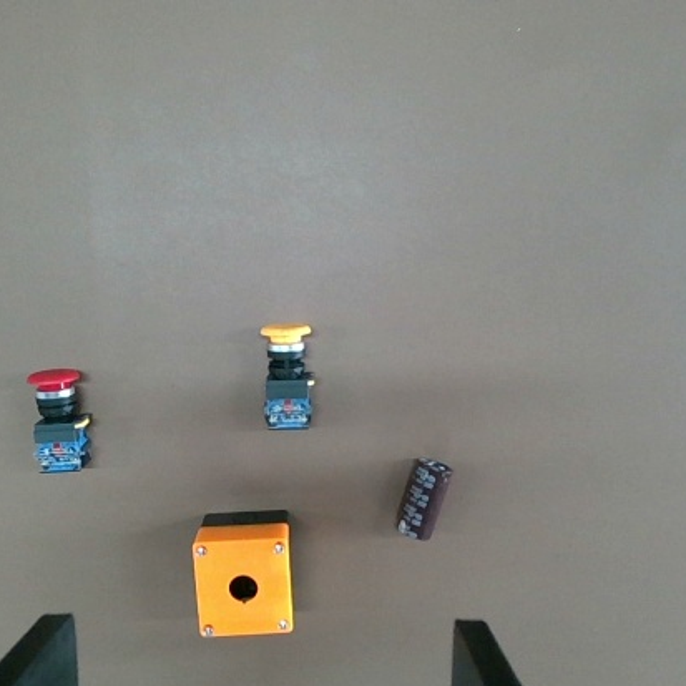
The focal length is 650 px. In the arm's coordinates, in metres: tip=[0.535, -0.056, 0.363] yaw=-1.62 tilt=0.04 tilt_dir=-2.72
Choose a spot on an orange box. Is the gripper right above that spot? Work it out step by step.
Orange box: at (243, 580)
Spot straight below the gripper: (286, 410)
Gap right in the image ~ -0.036 m
Gap up in the image ~ -0.132 m
Image right, in the arm's axes = (cos(yaw), sin(yaw)) = (cos(-1.62), sin(-1.62)) = (-0.049, -0.999)
Image up, in the arm's axes = (-sin(yaw), cos(yaw)) = (0.999, -0.049)
Move = gap right * image right + gap up * image up = -0.036 * (-0.049, -0.999) + (-0.132) * (0.999, -0.049) = (-0.130, 0.042) m
Target = tip + move = (0.535, -0.056) + (-0.130, 0.042) = (0.405, -0.014) m
Distance to move = sqrt((-0.130)**2 + 0.042**2) = 0.137 m
Lined up (within 0.02 m)? 0.137 >= 0.02, so no
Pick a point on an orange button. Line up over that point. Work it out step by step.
Orange button: at (288, 377)
Spot straight below the gripper: (286, 410)
Gap right in the image ~ 0.002 m
Gap up in the image ~ 0.025 m
Image right, in the arm's axes = (cos(yaw), sin(yaw)) = (cos(-1.62), sin(-1.62)) = (-0.049, -0.999)
Image up, in the arm's axes = (-sin(yaw), cos(yaw)) = (0.999, -0.049)
Move = gap right * image right + gap up * image up = 0.002 * (-0.049, -0.999) + 0.025 * (0.999, -0.049) = (0.025, -0.003) m
Target = tip + move = (0.535, -0.056) + (0.025, -0.003) = (0.560, -0.059) m
Distance to move = sqrt(0.025**2 + (-0.003)**2) = 0.025 m
Lined up before the move (within 0.02 m)? 0.025 >= 0.02, so no
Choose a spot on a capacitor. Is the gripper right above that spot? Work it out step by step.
Capacitor: at (427, 497)
Spot straight below the gripper: (286, 410)
Gap right in the image ~ 0.111 m
Gap up in the image ~ -0.072 m
Image right, in the arm's axes = (cos(yaw), sin(yaw)) = (cos(-1.62), sin(-1.62)) = (-0.049, -0.999)
Image up, in the arm's axes = (-sin(yaw), cos(yaw)) = (0.999, -0.049)
Move = gap right * image right + gap up * image up = 0.111 * (-0.049, -0.999) + (-0.072) * (0.999, -0.049) = (-0.077, -0.107) m
Target = tip + move = (0.535, -0.056) + (-0.077, -0.107) = (0.458, -0.163) m
Distance to move = sqrt((-0.077)**2 + (-0.107)**2) = 0.132 m
Lined up (within 0.02 m)? 0.132 >= 0.02, so no
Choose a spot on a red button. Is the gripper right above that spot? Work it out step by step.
Red button: at (57, 419)
Spot straight below the gripper: (286, 410)
Gap right in the image ~ -0.178 m
Gap up in the image ~ -0.005 m
Image right, in the arm's axes = (cos(yaw), sin(yaw)) = (cos(-1.62), sin(-1.62)) = (-0.049, -0.999)
Image up, in the arm's axes = (-sin(yaw), cos(yaw)) = (0.999, -0.049)
Move = gap right * image right + gap up * image up = -0.178 * (-0.049, -0.999) + (-0.005) * (0.999, -0.049) = (0.004, 0.178) m
Target = tip + move = (0.535, -0.056) + (0.004, 0.178) = (0.539, 0.122) m
Distance to move = sqrt(0.004**2 + 0.178**2) = 0.178 m
Lined up (within 0.02 m)? 0.178 >= 0.02, so no
